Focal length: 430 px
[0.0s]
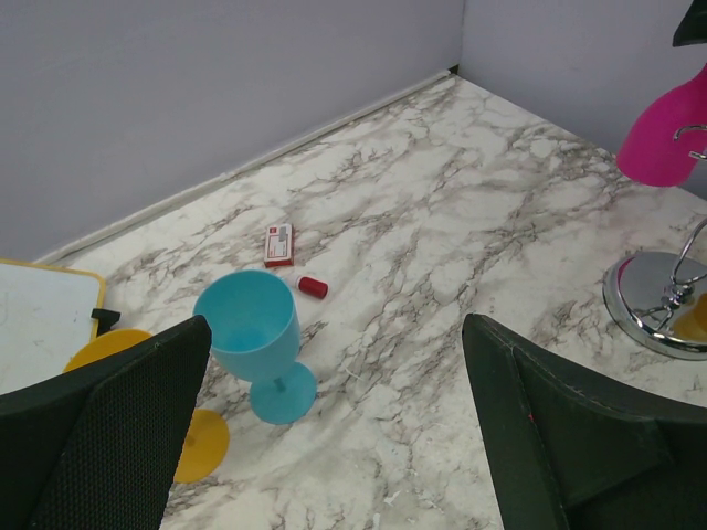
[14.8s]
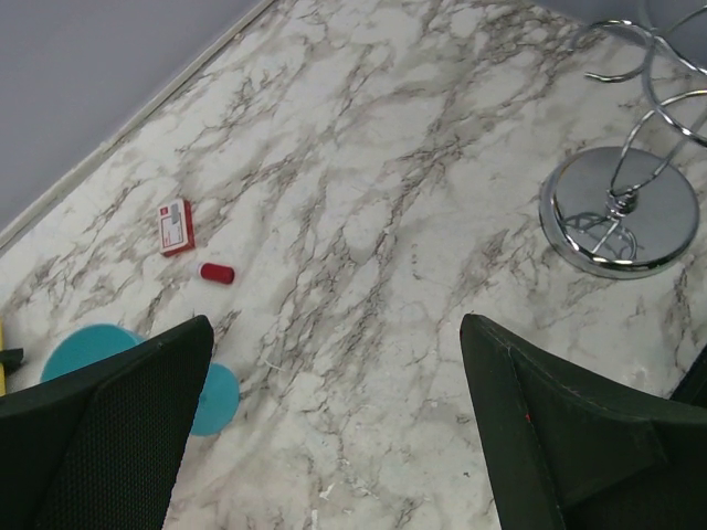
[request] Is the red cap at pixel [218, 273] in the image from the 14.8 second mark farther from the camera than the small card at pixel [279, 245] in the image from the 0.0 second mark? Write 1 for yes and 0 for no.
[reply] 0
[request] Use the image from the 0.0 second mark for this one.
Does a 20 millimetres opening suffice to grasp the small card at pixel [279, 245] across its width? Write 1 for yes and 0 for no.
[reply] 0
